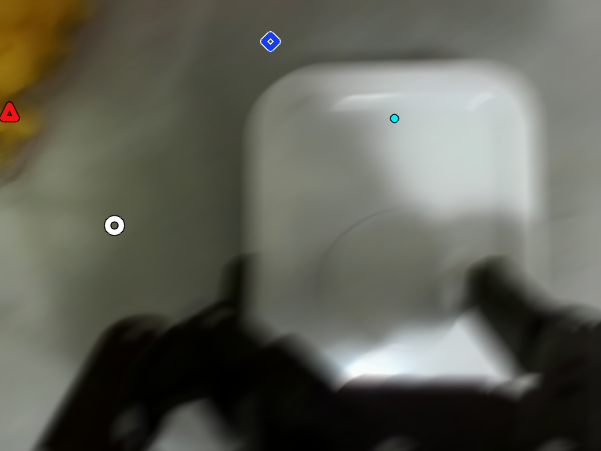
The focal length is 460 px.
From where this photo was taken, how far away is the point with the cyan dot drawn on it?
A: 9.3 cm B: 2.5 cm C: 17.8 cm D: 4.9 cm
C
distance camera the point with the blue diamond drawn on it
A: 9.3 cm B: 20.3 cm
B
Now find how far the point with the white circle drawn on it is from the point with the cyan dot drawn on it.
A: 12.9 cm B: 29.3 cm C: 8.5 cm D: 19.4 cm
A
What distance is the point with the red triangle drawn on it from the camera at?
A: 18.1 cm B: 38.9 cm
A
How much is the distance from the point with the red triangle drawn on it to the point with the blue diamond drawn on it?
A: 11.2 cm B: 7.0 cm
A
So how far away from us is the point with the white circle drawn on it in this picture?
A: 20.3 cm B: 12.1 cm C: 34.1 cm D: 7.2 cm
A
